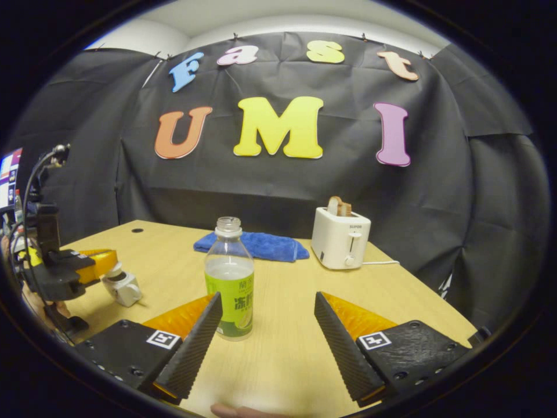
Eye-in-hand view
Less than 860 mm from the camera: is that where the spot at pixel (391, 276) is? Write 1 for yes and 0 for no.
1
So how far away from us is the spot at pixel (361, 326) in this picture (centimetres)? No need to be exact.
8 cm, roughly.
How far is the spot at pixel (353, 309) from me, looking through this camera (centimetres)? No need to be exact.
Close to 10 cm.
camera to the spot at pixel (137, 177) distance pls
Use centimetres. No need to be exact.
The depth is 82 cm.
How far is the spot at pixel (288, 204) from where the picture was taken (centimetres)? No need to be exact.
72 cm or so.
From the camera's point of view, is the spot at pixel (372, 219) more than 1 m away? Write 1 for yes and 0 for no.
0
